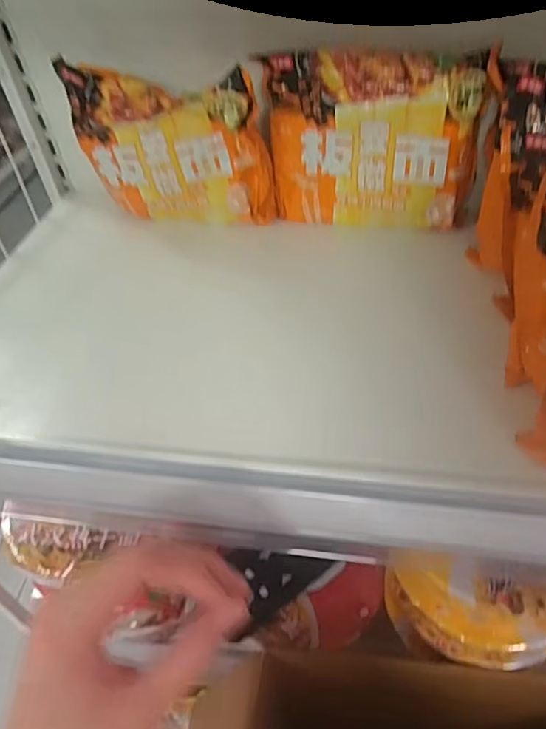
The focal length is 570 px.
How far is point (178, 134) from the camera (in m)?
0.45
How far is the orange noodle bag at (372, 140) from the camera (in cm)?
45.9
